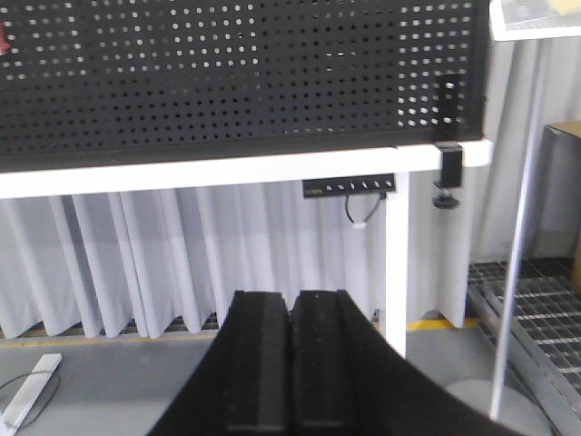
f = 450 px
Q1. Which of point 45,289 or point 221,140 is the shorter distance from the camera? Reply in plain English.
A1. When point 45,289 and point 221,140 are compared by distance to the camera, the closer is point 221,140.

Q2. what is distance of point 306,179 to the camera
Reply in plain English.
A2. By my estimate, point 306,179 is 24.7 inches from the camera.

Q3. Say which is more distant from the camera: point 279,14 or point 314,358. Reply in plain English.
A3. Between point 279,14 and point 314,358, the greater distance from the camera belongs to point 279,14.

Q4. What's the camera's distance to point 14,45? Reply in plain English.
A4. The z-distance from the camera to point 14,45 is 22.8 inches.

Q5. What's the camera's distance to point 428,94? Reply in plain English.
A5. Seen from the camera, point 428,94 lies at a depth of 24.2 inches.

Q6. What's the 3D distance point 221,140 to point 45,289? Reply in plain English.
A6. From point 221,140 to point 45,289 it is 47.7 inches.

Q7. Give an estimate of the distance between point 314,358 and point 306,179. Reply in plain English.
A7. A string stretched from point 314,358 to point 306,179 would measure 21.4 inches.

